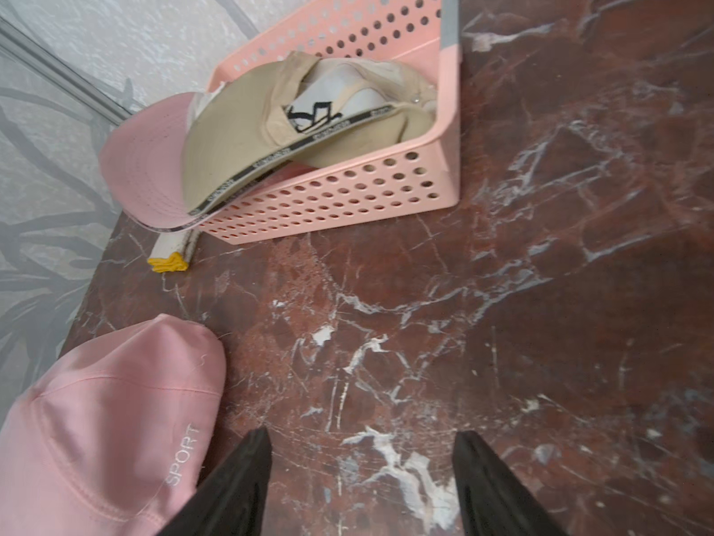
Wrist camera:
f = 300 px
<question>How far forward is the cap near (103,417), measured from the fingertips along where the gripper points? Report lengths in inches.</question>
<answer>About 3.6 in.</answer>
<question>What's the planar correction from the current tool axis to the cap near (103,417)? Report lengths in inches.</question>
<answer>Go 7.6 in left and 4.1 in down.</answer>
